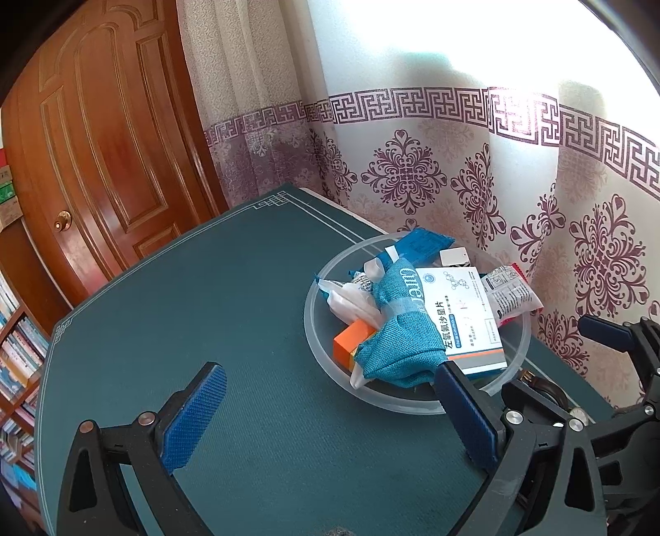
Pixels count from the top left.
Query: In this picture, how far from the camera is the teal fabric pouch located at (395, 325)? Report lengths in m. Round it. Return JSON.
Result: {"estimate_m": 0.16}
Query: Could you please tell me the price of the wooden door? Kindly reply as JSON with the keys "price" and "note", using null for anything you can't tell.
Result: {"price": null, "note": "The price can't be told from the photo."}
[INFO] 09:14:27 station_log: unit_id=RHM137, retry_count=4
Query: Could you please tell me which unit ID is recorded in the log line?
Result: The unit ID recorded in the log line is RHM137.
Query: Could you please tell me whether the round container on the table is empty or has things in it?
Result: It has things in it.
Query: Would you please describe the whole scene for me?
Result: A dark green tabletop holds a round, see-through container filled with assorted items, including a teal cloth bundle, a white box and an orange block. Behind it are a pale curtain with purplish-red patterns, a brown wooden door and shelves of books on the left. Black gripper parts with blue pads reach in from the bottom of the view.
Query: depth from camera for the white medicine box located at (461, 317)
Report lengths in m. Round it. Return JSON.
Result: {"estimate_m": 0.18}
